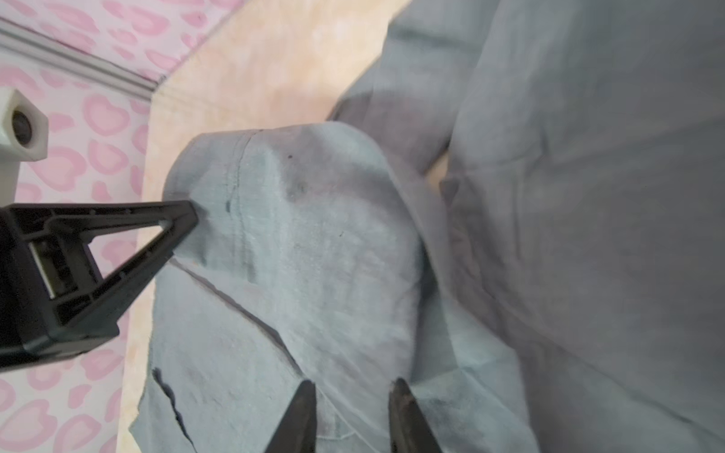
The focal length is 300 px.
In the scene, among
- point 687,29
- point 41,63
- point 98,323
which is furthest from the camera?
point 41,63

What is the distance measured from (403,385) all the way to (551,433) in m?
0.088

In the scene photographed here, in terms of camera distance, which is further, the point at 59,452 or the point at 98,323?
the point at 59,452

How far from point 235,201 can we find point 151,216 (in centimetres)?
4.7

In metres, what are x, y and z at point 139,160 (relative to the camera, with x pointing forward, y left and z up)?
(0.600, 0.457, 0.127)

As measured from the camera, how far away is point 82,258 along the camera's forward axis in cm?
15.6

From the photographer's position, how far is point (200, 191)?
0.597 feet

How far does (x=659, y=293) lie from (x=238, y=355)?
294 mm

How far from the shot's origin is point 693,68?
114 millimetres

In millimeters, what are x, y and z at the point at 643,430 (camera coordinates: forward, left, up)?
(113, -100, -68)

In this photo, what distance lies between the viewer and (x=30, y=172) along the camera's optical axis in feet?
1.576

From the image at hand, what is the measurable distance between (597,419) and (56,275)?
0.799ft

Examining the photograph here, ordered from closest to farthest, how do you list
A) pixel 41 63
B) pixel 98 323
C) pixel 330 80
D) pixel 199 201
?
pixel 98 323, pixel 199 201, pixel 330 80, pixel 41 63

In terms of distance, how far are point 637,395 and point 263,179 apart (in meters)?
0.182

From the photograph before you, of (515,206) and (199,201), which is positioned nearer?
(515,206)

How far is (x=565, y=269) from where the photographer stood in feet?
0.433

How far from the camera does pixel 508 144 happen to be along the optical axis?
14.7 centimetres

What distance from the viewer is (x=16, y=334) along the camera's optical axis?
127 millimetres

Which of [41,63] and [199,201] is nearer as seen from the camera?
[199,201]

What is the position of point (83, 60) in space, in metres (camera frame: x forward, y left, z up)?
(0.508, 0.489, 0.272)

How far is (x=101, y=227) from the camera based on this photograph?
0.536 ft

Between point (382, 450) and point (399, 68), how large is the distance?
19.5cm

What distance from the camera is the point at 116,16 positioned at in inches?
16.65
